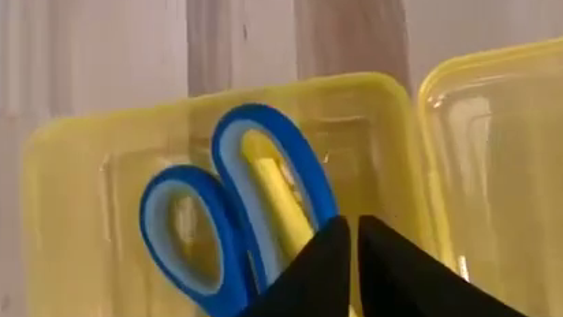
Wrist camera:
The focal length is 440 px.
**Question:** Estimate how far from the lens the surface at x=502, y=278 is. Answer in m. Reply in plain English.
**Answer:** Roughly 0.152 m from the viewpoint.

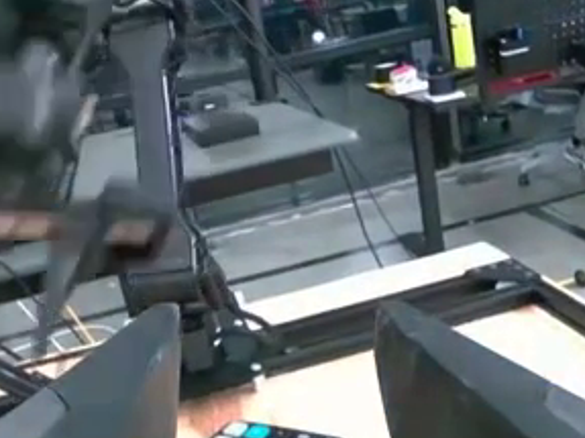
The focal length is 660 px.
**Question:** Estimate how far from the lens the surface at x=60, y=219 is. Answer in m. Reply in plain English.
**Answer:** Roughly 0.323 m from the viewpoint.

